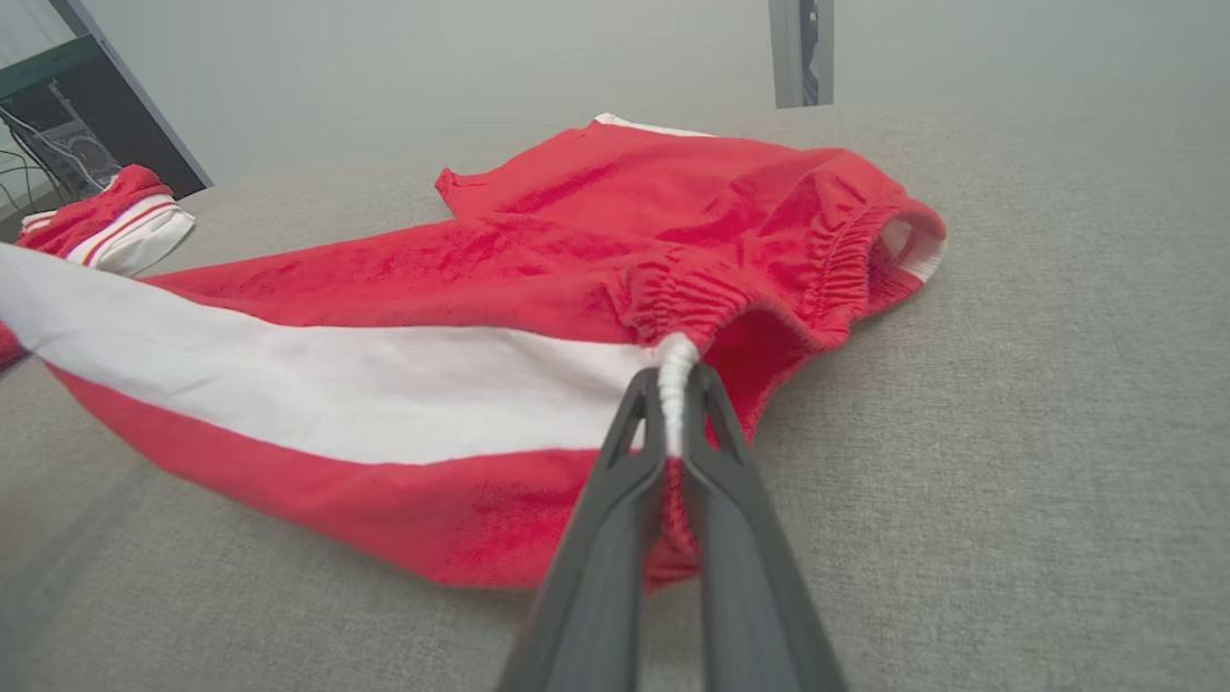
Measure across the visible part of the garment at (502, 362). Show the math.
Actual span ≈ 26.9 cm
Edge pixels: (118, 434), (919, 285)
Span in the image = √((919 - 118)² + (434 - 285)²) = 815 px
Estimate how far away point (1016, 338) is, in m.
0.197
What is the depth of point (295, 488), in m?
0.136
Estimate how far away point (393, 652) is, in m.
0.163
